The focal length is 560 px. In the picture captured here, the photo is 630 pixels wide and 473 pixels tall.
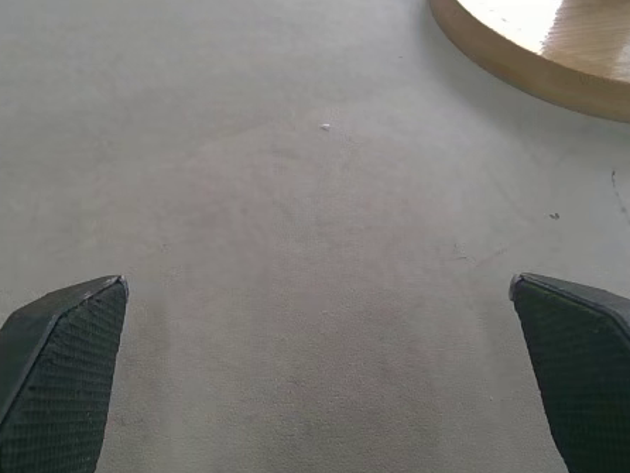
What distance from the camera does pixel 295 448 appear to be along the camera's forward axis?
102mm

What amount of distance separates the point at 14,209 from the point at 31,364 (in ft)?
0.277

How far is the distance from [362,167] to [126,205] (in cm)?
6.3

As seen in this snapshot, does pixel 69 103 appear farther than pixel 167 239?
Yes

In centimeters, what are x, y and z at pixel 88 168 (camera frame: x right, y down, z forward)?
(-6.0, -1.8, 14.4)

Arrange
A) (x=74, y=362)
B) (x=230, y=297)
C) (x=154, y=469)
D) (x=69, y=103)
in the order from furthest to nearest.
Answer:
(x=69, y=103)
(x=230, y=297)
(x=154, y=469)
(x=74, y=362)

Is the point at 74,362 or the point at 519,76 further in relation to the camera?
the point at 519,76

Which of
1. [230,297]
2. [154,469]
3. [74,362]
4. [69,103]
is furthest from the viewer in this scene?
[69,103]

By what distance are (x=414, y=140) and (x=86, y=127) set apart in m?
0.093

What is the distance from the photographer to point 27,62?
0.564 ft

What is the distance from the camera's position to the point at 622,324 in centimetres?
7.5

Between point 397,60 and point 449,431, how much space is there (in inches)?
5.01

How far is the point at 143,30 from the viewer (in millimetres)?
189

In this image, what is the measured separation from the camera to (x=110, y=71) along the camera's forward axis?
0.565ft

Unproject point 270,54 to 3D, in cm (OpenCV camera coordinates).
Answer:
(-1.5, -5.9, 18.4)

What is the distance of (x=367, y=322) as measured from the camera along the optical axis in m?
0.121

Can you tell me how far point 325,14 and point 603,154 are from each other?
0.104m

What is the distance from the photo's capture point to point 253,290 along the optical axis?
12.3 centimetres

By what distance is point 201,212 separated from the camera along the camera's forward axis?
0.138 metres

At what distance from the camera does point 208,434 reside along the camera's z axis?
101 mm

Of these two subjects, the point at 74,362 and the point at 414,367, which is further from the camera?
the point at 414,367

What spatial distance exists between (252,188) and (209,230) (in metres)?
0.018

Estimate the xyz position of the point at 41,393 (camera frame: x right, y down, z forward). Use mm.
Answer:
(-33, 19, 63)
